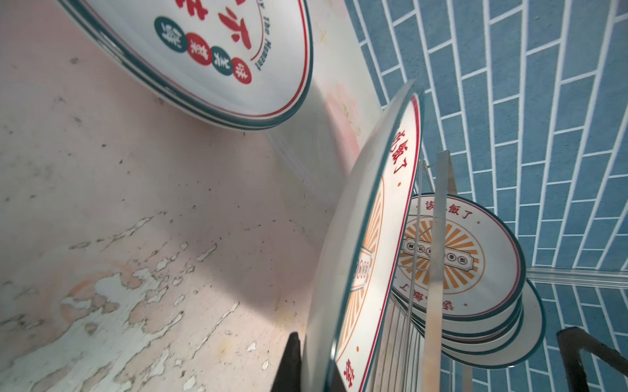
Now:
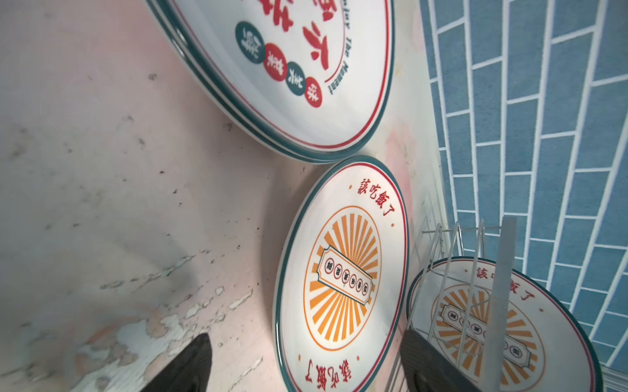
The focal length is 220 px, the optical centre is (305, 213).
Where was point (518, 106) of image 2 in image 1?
[438, 54]
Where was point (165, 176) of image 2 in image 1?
[108, 149]
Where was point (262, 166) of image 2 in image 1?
[202, 134]
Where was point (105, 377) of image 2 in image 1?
[92, 323]
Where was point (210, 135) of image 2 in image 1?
[143, 110]
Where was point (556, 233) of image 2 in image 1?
[491, 162]
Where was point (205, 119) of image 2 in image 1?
[135, 95]
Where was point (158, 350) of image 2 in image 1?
[137, 299]
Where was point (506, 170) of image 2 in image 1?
[441, 114]
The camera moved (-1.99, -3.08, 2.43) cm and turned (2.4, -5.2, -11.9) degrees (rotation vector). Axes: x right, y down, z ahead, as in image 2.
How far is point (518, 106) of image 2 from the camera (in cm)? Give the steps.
Match in image 1: (438, 54)
Lens distortion: small, but non-square pixels can throw off triangulation
Depth by eye ≈ 33.9 cm
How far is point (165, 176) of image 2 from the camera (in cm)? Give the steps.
Match in image 1: (108, 149)
Lens distortion: small
Without the rotation = (108, 149) rotated by (-2.4, 5.2, 11.9) degrees = (158, 129)
Shift in y = 129 − 176 = -47 px
Pixels from centre = 129 − 213 = -84 px
Depth = (focal length × move down − pixels from centre × move ahead) ÷ shift = (220 × (-3.08) − (-84) × 2.43) ÷ (-47) = (-677.6 − (-204.12)) ÷ (-47) = -473.48 ÷ (-47) = 10.1 cm
